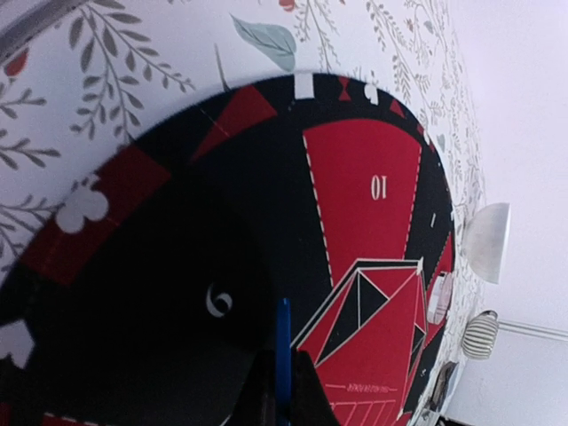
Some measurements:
the spot at (311, 338) z-depth:
13.8 cm.
distance from the spot at (333, 120) to the spot at (183, 34):
7.7 cm.
distance from camera to the spot at (333, 120):
13.3 cm.
the spot at (395, 400) vs the spot at (183, 34) nearer:
The spot at (183, 34).
further back: the spot at (267, 410) or the spot at (486, 381):
The spot at (486, 381).
dist the spot at (311, 338) to the spot at (267, 410):
7.8 cm.
